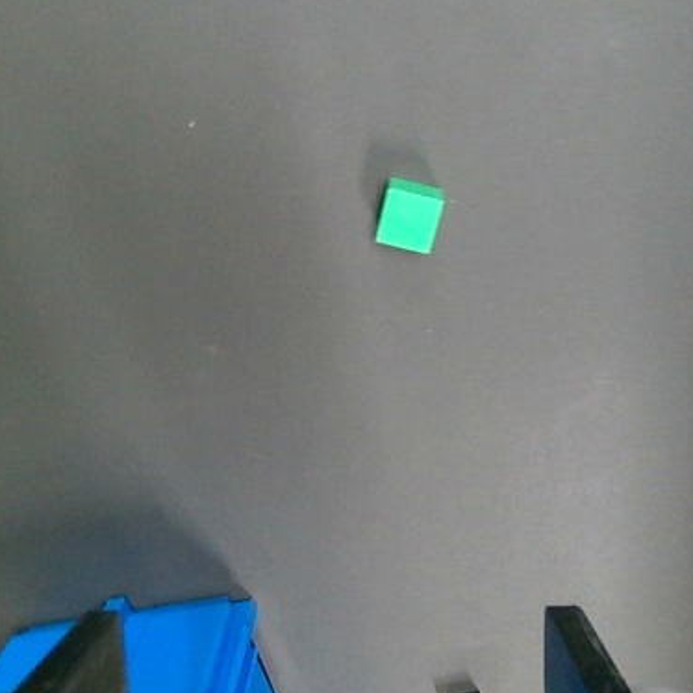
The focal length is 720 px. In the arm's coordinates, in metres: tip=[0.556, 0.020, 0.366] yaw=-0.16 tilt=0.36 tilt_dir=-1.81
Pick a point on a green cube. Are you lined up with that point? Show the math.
Green cube: pixel (410, 214)
Spot straight below the gripper: (380, 244)
Offset right in the image ≈ 0.020 m
Offset up in the image ≈ 0.026 m
Image right, in the arm's axes = (cos(yaw), sin(yaw)) = (cos(-0.16), sin(-0.16)) = (0.987, -0.159)
Image up, in the arm's axes = (-sin(yaw), cos(yaw)) = (0.159, 0.987)
Move = offset right × image right + offset up × image up = 0.020 × (0.987, -0.159) + 0.026 × (0.159, 0.987) = (0.024, 0.022) m
Target = tip + move = (0.556, 0.020) + (0.024, 0.022) = (0.580, 0.042) m
Length of the move = √(0.024² + 0.022²) = 0.033 m
Lined up (within 0.02 m)? 0.033 ≥ 0.02, so no
